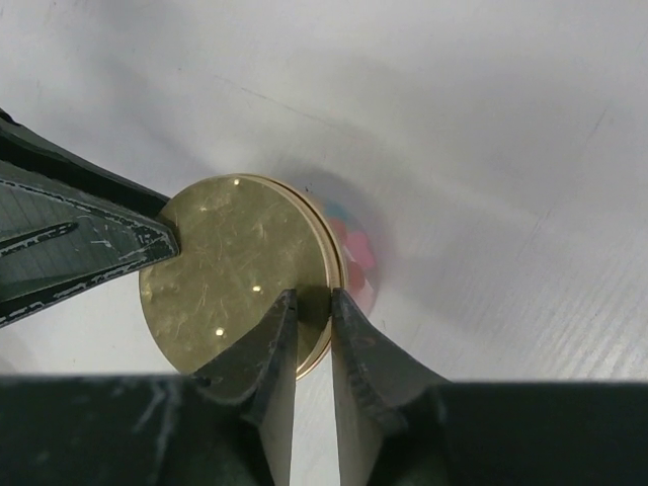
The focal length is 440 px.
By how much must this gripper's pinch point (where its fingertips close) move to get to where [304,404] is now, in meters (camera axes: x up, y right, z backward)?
(-0.062, -0.007, -0.070)

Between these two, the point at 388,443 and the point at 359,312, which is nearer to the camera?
the point at 388,443

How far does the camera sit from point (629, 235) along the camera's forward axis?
16.6 cm

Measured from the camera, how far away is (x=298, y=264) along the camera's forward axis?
0.491 ft

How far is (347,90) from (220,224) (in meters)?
0.097

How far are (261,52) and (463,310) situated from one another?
0.165 metres

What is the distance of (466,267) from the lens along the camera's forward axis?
0.190 m

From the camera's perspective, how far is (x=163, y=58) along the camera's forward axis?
25.7 cm

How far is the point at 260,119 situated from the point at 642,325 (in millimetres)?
193

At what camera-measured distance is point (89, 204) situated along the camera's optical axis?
154 mm

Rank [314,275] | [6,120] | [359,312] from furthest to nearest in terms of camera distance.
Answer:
[6,120]
[314,275]
[359,312]

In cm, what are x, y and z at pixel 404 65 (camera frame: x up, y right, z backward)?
(8.2, 3.7, -20.1)

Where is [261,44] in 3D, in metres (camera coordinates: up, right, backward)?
(0.105, -0.033, -0.231)

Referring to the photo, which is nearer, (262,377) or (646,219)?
(262,377)

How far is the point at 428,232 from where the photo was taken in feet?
0.643

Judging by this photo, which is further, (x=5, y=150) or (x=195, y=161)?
(x=195, y=161)

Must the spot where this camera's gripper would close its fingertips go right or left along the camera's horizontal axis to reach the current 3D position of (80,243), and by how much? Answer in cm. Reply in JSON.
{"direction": "left", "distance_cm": 8.6}

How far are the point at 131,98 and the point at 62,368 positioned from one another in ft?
0.604

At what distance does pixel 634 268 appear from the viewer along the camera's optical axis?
0.543ft

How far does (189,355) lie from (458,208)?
0.127m

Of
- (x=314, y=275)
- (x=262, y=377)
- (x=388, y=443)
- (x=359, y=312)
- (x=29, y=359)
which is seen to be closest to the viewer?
(x=388, y=443)

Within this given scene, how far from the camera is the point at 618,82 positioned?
16.8 cm

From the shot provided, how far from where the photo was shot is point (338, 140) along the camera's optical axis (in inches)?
8.39

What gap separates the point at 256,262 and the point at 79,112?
21.0cm

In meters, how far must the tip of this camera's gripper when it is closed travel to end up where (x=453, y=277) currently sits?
0.073

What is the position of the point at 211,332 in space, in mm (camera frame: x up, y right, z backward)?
(-34, -43, -164)

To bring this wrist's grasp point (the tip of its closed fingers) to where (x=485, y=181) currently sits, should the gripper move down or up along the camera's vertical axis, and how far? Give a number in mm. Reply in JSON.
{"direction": "up", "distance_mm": 45}
